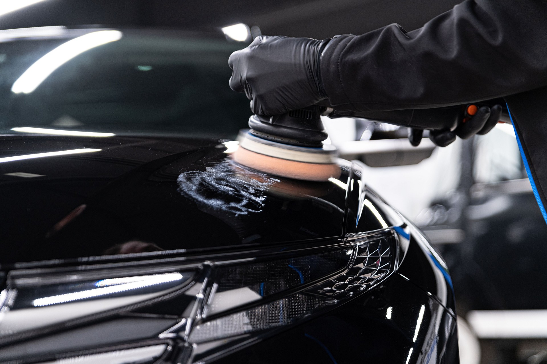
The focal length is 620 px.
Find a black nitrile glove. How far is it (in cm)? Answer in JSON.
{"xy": [278, 74], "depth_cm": 82.3}
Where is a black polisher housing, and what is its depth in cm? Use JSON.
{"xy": [291, 127], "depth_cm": 84.2}
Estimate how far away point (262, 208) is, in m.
0.712
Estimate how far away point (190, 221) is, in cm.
66.4
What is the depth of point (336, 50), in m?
0.784
